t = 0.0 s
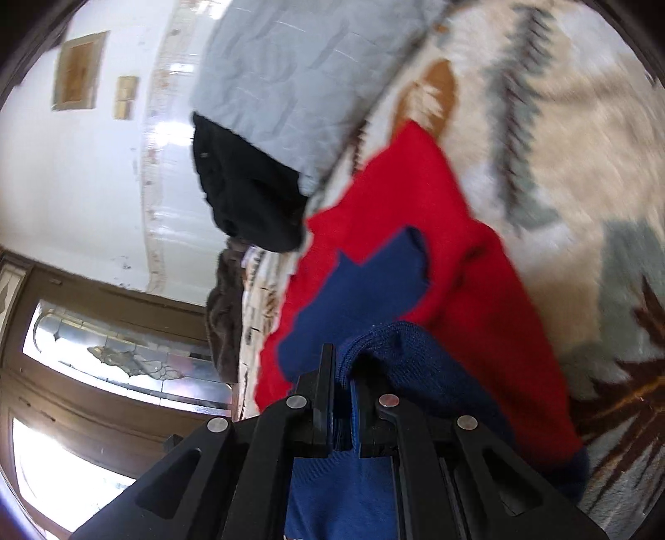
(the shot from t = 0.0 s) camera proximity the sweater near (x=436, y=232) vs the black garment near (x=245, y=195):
the sweater
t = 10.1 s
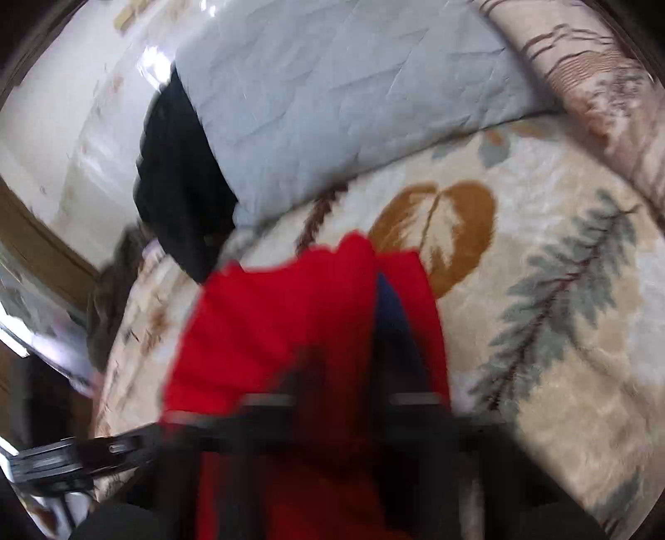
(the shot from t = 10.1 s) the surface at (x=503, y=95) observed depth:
17.8 cm
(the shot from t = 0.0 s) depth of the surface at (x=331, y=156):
36.2 cm
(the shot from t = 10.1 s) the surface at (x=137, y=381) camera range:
32.3 cm
